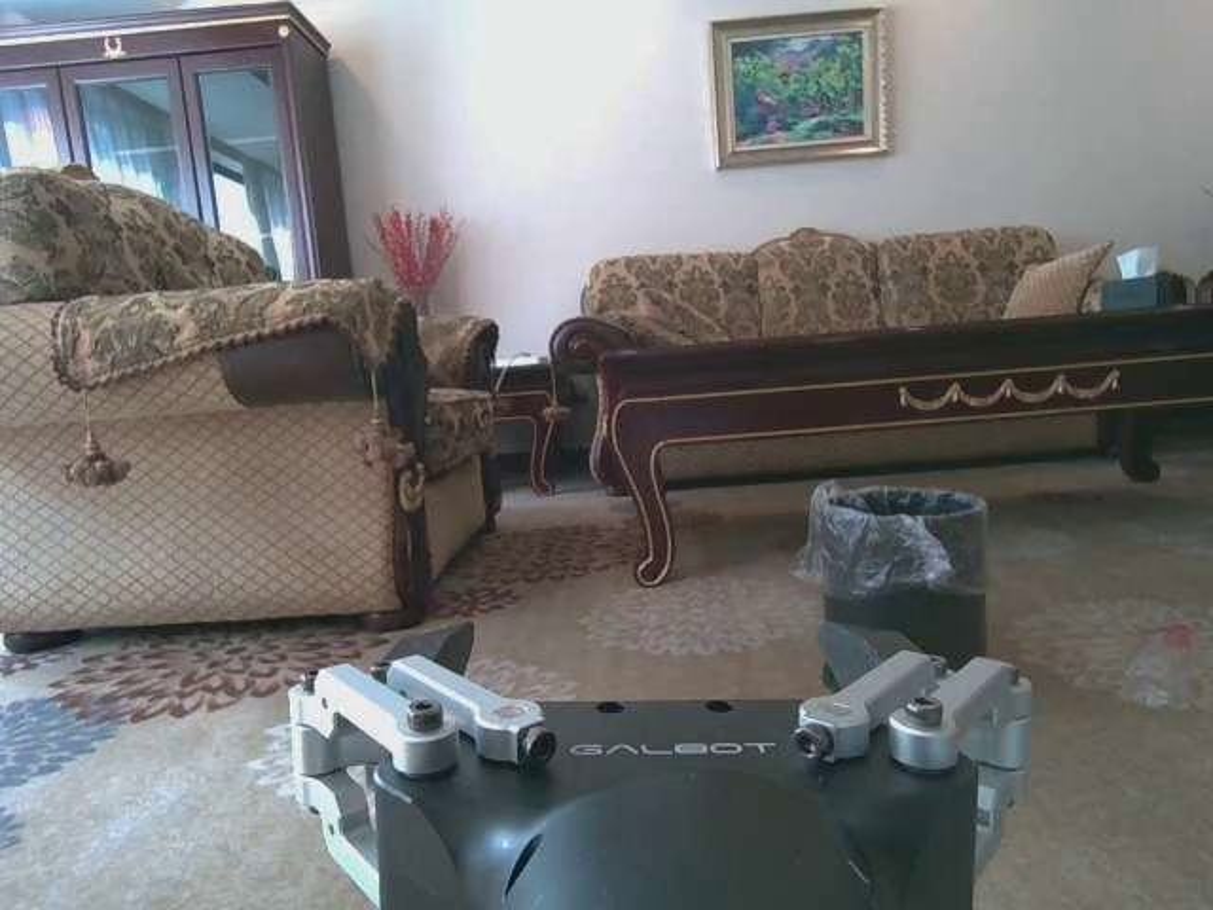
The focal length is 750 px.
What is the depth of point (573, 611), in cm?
149.3
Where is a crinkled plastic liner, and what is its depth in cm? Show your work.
Position in the image: (878, 539)
Opposite edges: (811, 538), (985, 543)
Apparent size = √((985 − 811)² + (543 − 538)²) = 174 px
Actual size ≈ 21.9 cm
Depth = focal length × actual size / apparent size = 750 × 21.9 / 174 = 94.4 cm
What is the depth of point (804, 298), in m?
3.24
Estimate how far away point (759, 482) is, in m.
2.78
